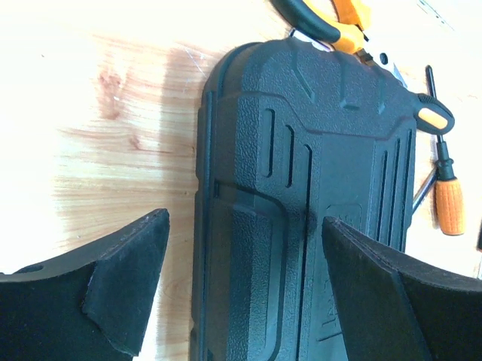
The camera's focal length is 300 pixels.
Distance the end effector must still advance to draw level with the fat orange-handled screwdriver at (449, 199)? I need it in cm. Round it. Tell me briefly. 11 cm forward.
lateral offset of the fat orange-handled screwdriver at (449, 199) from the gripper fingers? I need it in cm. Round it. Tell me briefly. Maybe 22 cm to the right.
